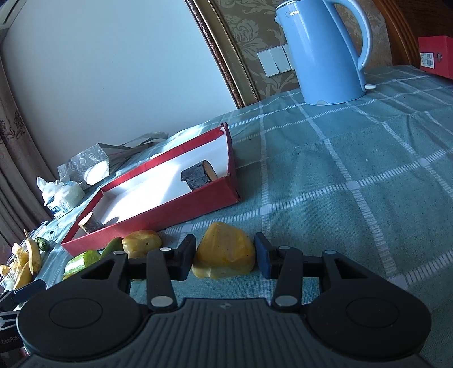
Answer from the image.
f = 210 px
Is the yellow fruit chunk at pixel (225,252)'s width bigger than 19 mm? Yes
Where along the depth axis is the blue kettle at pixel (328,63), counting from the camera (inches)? 12.4 in
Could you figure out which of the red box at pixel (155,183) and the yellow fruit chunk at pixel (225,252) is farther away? The red box
